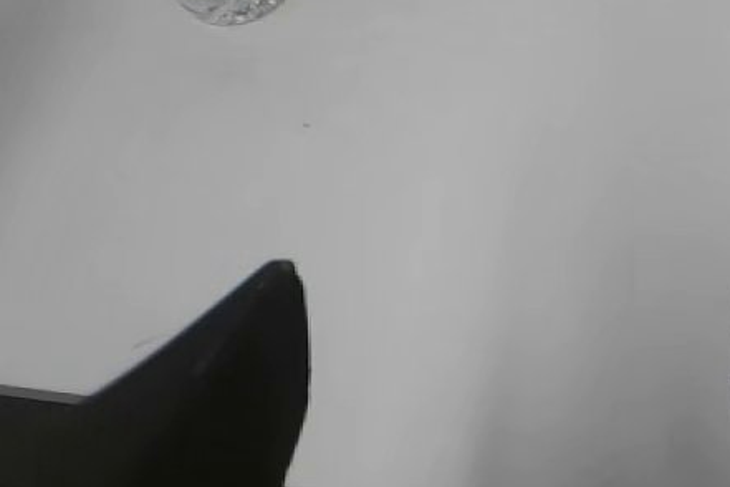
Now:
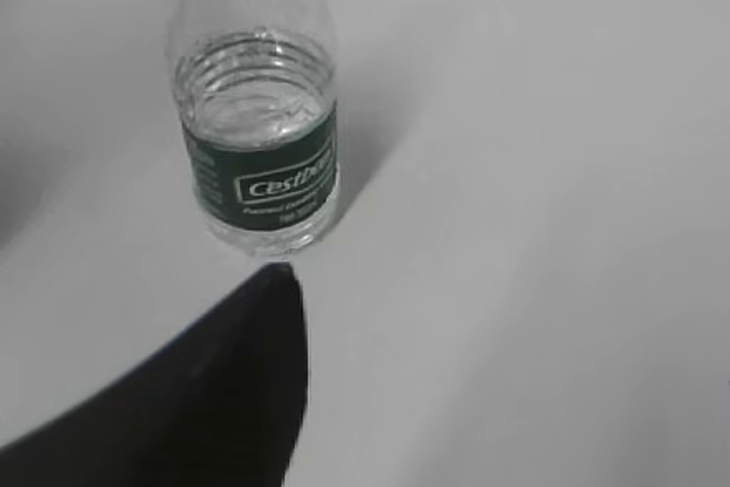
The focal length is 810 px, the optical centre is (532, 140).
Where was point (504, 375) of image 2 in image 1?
[456, 48]
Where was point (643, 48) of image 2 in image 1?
out of view
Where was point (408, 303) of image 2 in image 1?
[367, 24]
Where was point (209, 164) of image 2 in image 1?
out of view
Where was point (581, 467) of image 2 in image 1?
[531, 86]
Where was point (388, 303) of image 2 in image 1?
[351, 28]
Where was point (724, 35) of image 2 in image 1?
out of view
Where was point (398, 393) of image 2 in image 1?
[379, 79]
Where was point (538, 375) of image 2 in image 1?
[482, 41]
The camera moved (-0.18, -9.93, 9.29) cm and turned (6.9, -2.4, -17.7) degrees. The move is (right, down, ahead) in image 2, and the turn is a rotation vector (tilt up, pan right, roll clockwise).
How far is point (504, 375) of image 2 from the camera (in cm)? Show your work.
In image 1: (456, 48)
Lens distortion: small
Corrected for the turn = (456, 48) rotated by (-6.9, 2.4, 17.7) degrees = (506, 131)
Parallax in y = 131 - 375 = -244 px
Pixels from centre = 131 - 140 = -9 px
Depth = (focal length * move down - pixels from centre * move ahead) / parallax = (810 * (-9.93) - (-9) * 9.29) / (-244) = (-8043.3 - (-83.61)) / (-244) = -7959.69 / (-244) = 32.6 cm
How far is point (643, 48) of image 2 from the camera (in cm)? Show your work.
In image 1: out of view, so can't triangulate
Estimated depth: about 47.5 cm
